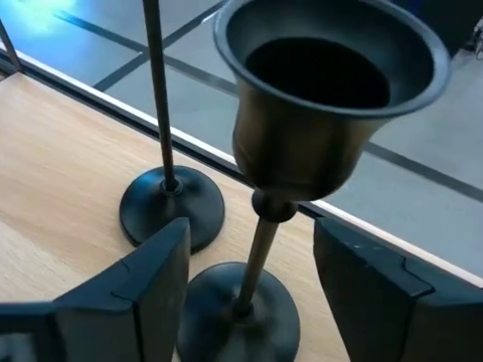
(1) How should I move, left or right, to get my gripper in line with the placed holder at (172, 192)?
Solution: Left
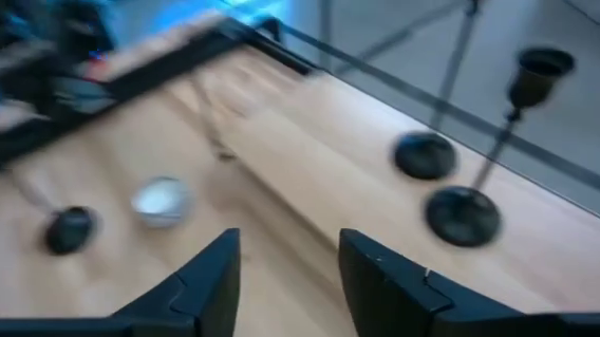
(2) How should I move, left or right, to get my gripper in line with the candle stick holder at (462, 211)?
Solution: Right
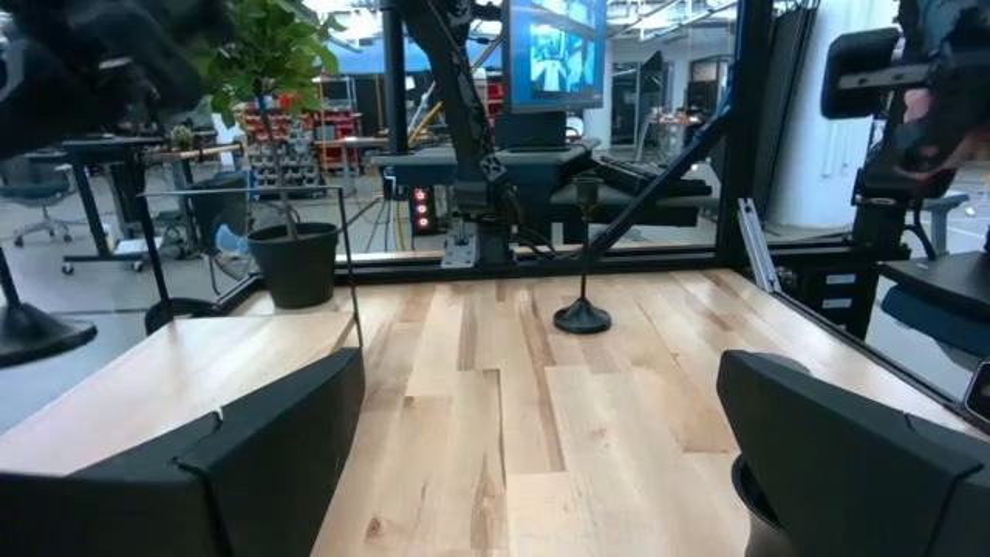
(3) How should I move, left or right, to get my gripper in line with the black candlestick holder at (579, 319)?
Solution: Right
